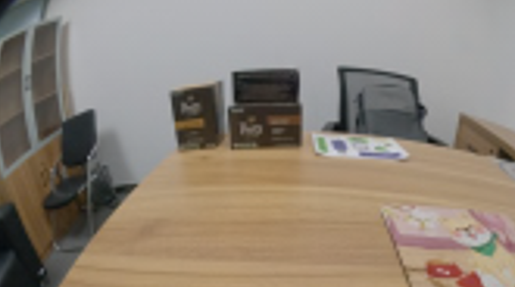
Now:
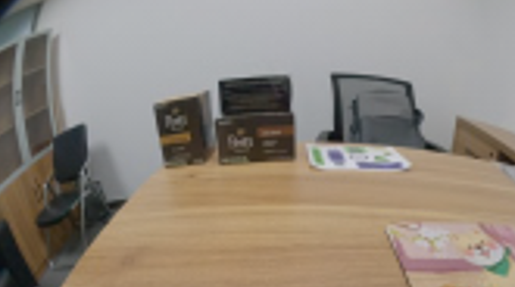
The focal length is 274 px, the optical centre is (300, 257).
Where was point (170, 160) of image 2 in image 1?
[183, 144]
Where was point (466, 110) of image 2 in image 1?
[470, 107]
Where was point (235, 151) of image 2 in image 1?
[245, 137]
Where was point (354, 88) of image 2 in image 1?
[360, 82]
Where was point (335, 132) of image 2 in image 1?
[340, 123]
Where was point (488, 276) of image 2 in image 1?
[473, 254]
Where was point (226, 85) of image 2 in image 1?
[238, 76]
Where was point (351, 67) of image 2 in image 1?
[357, 61]
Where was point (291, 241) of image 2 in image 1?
[296, 216]
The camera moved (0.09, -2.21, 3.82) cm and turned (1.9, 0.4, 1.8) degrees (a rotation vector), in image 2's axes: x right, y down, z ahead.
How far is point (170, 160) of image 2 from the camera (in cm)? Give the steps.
In image 1: (183, 144)
Lens distortion: too large to triangulate
Depth ≈ 49.4 cm
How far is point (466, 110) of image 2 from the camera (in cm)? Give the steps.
In image 1: (470, 107)
Lens distortion: too large to triangulate
Depth ≈ 138.1 cm
